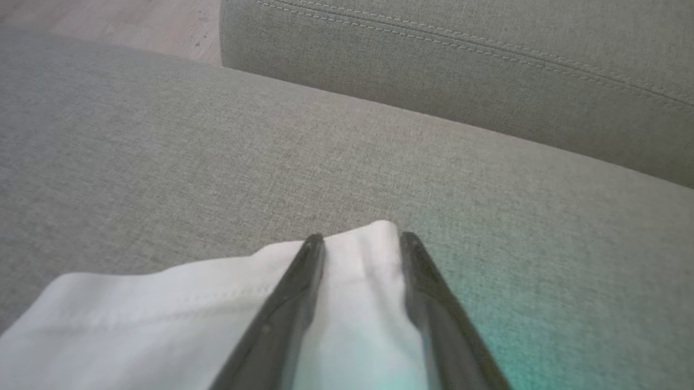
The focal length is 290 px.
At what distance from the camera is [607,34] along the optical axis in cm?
20.4

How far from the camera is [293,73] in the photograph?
10.98 inches

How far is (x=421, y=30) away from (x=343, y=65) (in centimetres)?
6.9

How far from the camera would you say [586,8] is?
0.684ft

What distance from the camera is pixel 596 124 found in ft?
0.729

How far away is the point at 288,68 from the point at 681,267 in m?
0.293

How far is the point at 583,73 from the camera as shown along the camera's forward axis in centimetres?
20.9

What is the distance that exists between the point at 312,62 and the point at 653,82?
10.40 inches

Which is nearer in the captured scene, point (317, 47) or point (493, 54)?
point (493, 54)

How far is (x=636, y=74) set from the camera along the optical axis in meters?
0.200

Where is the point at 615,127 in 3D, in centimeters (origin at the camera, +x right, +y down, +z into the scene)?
(21.1, -5.4, 21.9)

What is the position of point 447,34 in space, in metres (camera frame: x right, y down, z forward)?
(0.077, -0.123, 0.226)

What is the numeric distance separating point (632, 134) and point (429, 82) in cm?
16.6

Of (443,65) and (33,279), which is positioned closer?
(33,279)

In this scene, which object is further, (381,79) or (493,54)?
(381,79)

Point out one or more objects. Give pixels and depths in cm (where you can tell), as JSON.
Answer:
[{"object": "cushion", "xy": [480, 55], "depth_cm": 22.5}, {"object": "white sleeve", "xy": [158, 301]}]

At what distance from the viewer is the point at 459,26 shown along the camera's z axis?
8.80 inches

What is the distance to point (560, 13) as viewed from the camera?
0.690 ft
